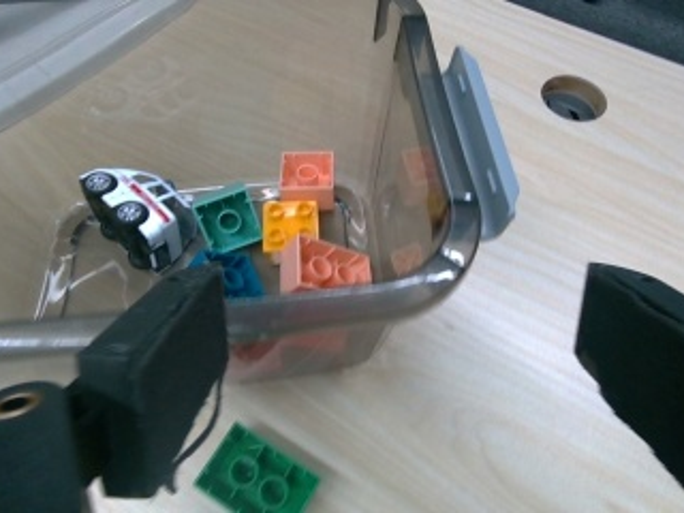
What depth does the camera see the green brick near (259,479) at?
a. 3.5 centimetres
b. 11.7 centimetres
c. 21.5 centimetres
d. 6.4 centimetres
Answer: c
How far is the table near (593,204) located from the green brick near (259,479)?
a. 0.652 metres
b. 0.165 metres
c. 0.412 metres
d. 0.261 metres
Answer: d
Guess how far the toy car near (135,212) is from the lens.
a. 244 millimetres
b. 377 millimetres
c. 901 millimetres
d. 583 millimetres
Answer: a
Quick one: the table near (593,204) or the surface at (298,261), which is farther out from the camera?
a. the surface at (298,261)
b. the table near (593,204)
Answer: b
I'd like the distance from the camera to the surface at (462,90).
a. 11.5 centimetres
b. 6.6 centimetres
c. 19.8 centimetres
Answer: c
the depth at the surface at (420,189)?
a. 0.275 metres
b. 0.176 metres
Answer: b
